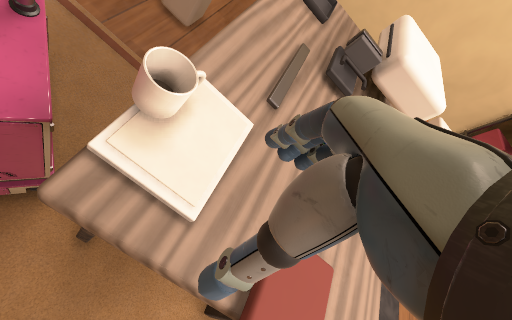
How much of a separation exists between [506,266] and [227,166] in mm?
507

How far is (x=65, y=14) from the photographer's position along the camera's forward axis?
1219 mm

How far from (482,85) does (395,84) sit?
6.440 ft

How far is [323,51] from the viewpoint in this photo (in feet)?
3.333

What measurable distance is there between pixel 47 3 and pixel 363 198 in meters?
1.665

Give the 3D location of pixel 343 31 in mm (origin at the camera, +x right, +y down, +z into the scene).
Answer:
(413, -606, 1212)

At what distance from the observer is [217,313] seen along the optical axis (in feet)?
3.469

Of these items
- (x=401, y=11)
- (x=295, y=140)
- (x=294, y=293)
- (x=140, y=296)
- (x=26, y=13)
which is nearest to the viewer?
(x=295, y=140)

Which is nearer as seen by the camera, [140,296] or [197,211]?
[197,211]

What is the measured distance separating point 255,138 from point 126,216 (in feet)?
1.103

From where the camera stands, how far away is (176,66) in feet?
1.506

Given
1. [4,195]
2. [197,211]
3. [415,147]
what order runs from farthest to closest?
[4,195] > [197,211] > [415,147]

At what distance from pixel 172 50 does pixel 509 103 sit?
9.831ft

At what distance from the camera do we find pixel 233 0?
6.861ft

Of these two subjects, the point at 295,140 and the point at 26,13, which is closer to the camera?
the point at 295,140

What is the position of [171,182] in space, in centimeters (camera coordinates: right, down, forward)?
(-14.7, 3.9, 44.5)

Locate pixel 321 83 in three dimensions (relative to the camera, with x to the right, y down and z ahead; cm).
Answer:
(23.5, -27.4, 92.0)

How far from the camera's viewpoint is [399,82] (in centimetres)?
94.6

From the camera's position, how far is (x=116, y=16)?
1399mm

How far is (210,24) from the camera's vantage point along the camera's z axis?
72.00 inches

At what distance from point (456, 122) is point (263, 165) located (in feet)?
9.094

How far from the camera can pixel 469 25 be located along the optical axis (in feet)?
6.501

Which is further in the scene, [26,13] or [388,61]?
[388,61]
